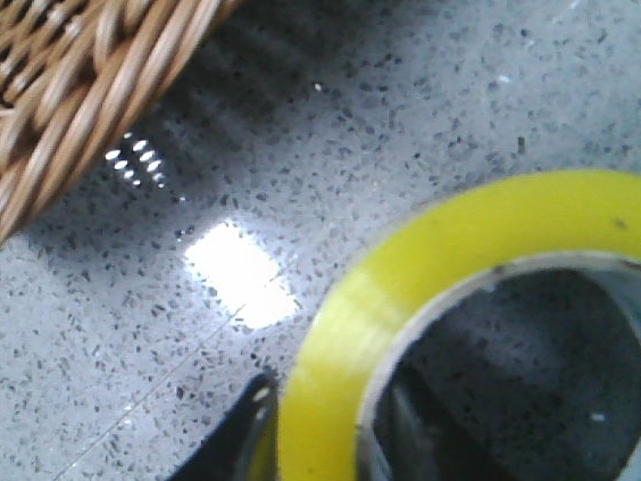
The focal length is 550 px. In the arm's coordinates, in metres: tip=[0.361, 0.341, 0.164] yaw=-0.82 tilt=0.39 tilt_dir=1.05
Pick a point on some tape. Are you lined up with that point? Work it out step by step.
Tape: pixel (610, 226)
Where the gripper would land: (329, 412)
Error right in the image ≈ 0.053 m
Error up in the image ≈ 0.037 m
Image right, in the arm's axes = (cos(yaw), sin(yaw)) = (cos(-0.82), sin(-0.82)) = (0.682, -0.731)
Image up, in the arm's axes = (-sin(yaw), cos(yaw)) = (0.731, 0.682)
Move = error right × image right + error up × image up = 0.053 × (0.682, -0.731) + 0.037 × (0.731, 0.682) = (0.063, -0.014) m
Target = tip + move = (0.361, 0.341) + (0.063, -0.014) = (0.424, 0.327) m
Length of the move = √(0.063² + (-0.014)²) = 0.065 m
Lined up (within 0.02 m)? 0.065 ≥ 0.02, so no
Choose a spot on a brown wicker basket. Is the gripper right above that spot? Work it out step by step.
Brown wicker basket: pixel (60, 74)
Where the gripper would land: (329, 412)
Error right in the image ≈ -0.039 m
Error up in the image ≈ 0.064 m
Image right, in the arm's axes = (cos(yaw), sin(yaw)) = (cos(-0.82), sin(-0.82)) = (0.682, -0.731)
Image up, in the arm's axes = (-sin(yaw), cos(yaw)) = (0.731, 0.682)
Move = error right × image right + error up × image up = -0.039 × (0.682, -0.731) + 0.064 × (0.731, 0.682) = (0.020, 0.072) m
Target = tip + move = (0.361, 0.341) + (0.020, 0.072) = (0.381, 0.413) m
Length of the move = √(0.020² + 0.072²) = 0.075 m
Lined up (within 0.02 m)? 0.075 ≥ 0.02, so no
